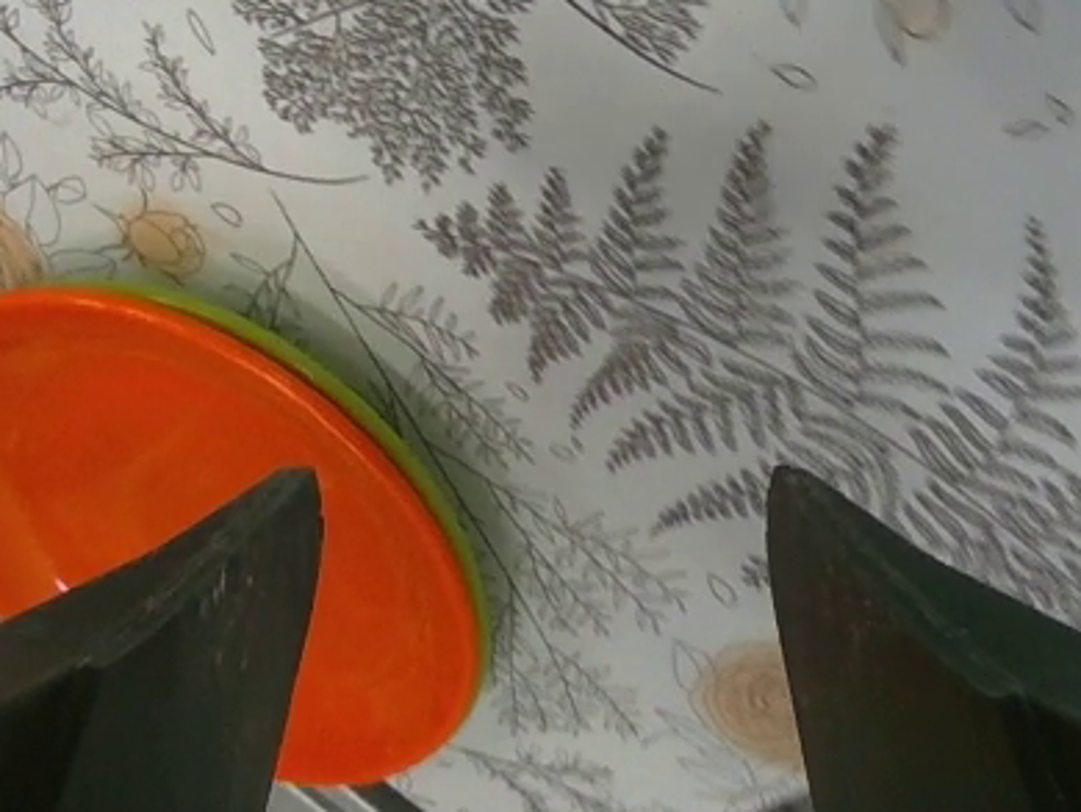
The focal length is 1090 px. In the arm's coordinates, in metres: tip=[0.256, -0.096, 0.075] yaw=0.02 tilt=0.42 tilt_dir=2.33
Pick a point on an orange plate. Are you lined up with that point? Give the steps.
Orange plate: pixel (76, 422)
Going straight down, the gripper lands at: (634, 209)
Error right in the image ≈ -0.138 m
Error up in the image ≈ -0.077 m
Image right, in the arm's axes = (cos(yaw), sin(yaw)) = (cos(0.02), sin(0.02)) = (1.000, 0.020)
Image up, in the arm's axes = (-sin(yaw), cos(yaw)) = (-0.020, 1.000)
Move = error right × image right + error up × image up = -0.138 × (1.000, 0.020) + (-0.077) × (-0.020, 1.000) = (-0.136, -0.080) m
Goal = tip + move = (0.256, -0.096) + (-0.136, -0.080) = (0.120, -0.176) m
Length of the move = √((-0.136)² + (-0.080)²) = 0.158 m
Lined up (within 0.02 m)? 0.158 ≥ 0.02, so no
